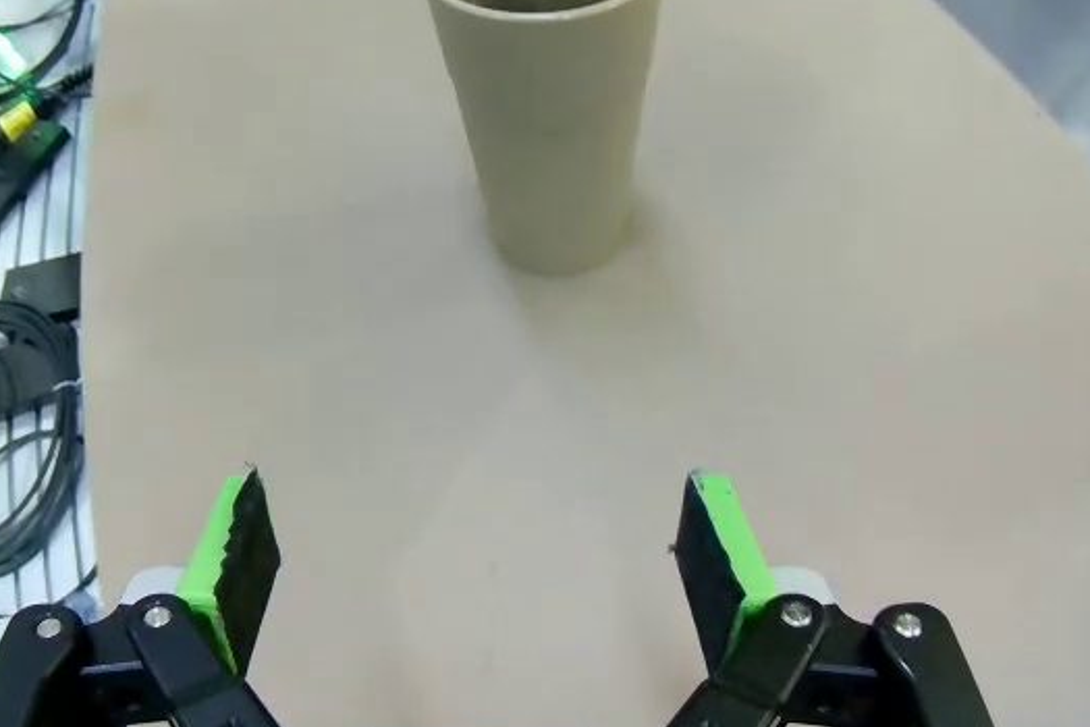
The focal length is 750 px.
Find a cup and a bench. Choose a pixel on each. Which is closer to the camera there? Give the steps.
Cup: at (542, 77), depth ~ 24.9 cm
Bench: at (850, 264), depth ~ 34.2 cm
Depths: 24.9 < 34.2
Closer: cup
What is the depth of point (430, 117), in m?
0.430
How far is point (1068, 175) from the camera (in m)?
0.356
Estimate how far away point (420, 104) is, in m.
0.437
